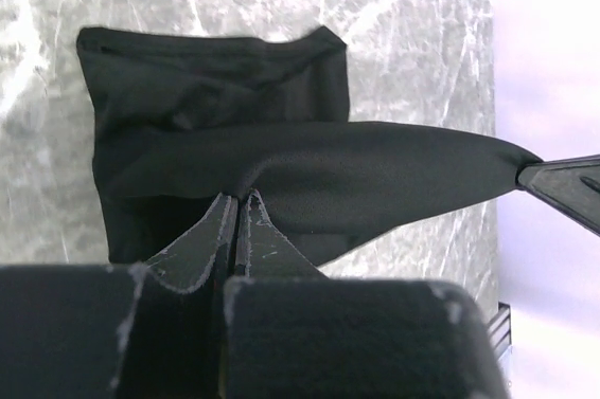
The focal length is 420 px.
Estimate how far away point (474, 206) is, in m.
0.61
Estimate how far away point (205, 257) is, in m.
0.08
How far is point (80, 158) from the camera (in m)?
0.25
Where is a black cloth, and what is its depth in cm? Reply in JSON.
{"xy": [203, 118], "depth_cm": 29.2}
